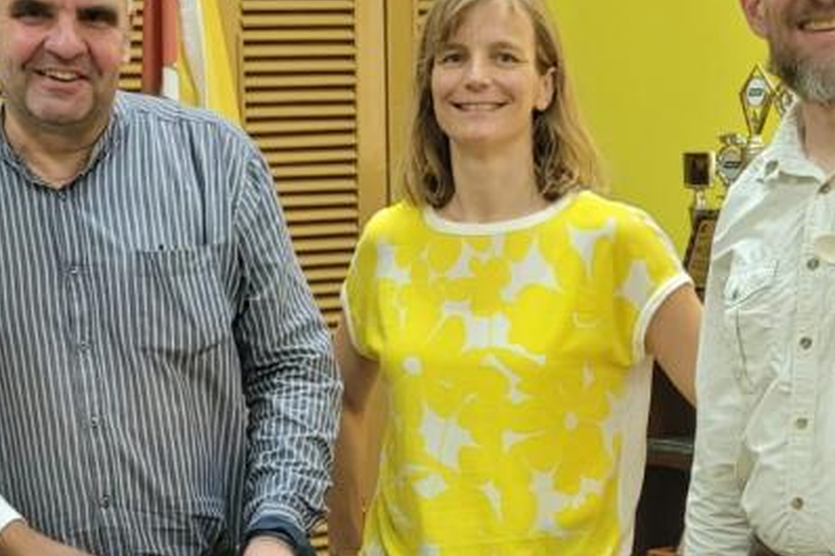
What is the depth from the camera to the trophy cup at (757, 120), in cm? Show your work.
Opposite edges: (776, 77), (721, 189)
Real span parallel to the image plane ≈ 23.8 cm
Apparent span = √((776 - 721)² + (189 - 77)²) = 125 px
Focal length ≈ 1880 px
Distance = focal length · real span / apparent span = 1880 · 23.8 / 125 = 358.0 cm
